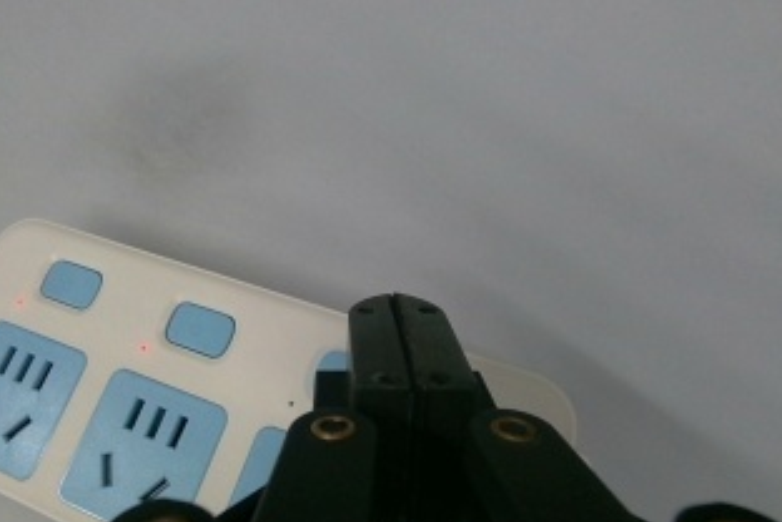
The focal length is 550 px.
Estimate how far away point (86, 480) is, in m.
0.131
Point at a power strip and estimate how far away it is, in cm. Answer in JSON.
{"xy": [111, 390], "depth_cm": 13.7}
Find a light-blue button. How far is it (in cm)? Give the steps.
Pixel: (71, 284)
Edge pixels: (65, 304), (79, 264)
Apparent size = √((79 − 65)² + (304 − 264)²) = 42 px
True size ≈ 1.2 cm
Distance from the camera = focal length × true size / apparent size = 550 × 1.2 / 42 = 15.7 cm
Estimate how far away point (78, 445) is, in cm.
13.4
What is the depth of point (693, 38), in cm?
17.1
